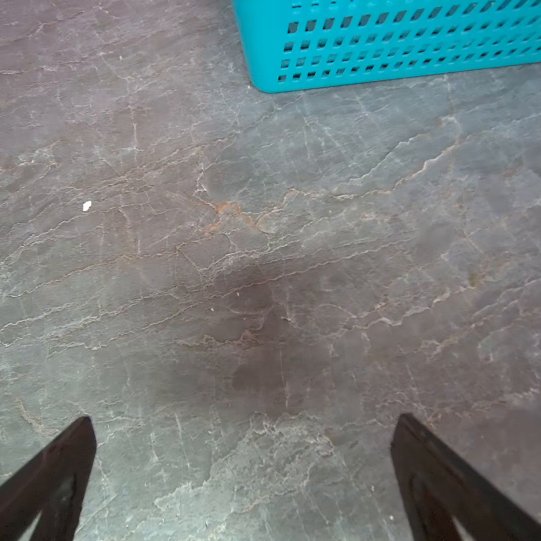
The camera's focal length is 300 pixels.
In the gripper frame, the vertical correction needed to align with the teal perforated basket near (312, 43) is 11.9 cm up.
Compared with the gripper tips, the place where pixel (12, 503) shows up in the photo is lower.
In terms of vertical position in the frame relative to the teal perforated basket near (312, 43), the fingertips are further down.
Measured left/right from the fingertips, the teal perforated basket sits 4.4 cm to the right.
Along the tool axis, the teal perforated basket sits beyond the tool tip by 16.6 cm.
